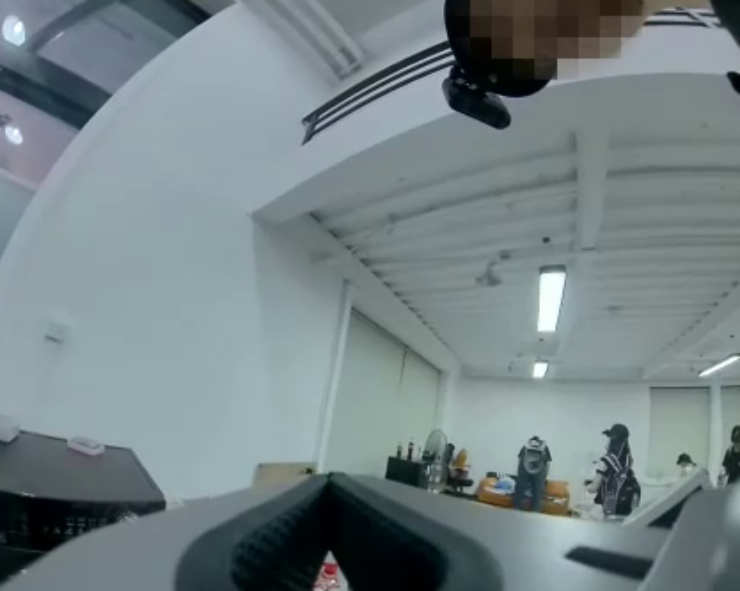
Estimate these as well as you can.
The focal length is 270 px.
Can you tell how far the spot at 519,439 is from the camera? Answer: Close to 450.4 centimetres.
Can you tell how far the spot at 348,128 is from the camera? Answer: Close to 139.6 centimetres.
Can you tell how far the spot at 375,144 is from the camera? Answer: Close to 121.1 centimetres.
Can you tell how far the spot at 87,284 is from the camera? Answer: Close to 82.1 centimetres.
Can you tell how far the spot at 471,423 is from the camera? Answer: Close to 495.8 centimetres.
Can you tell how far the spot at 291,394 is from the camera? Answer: Close to 178.1 centimetres.
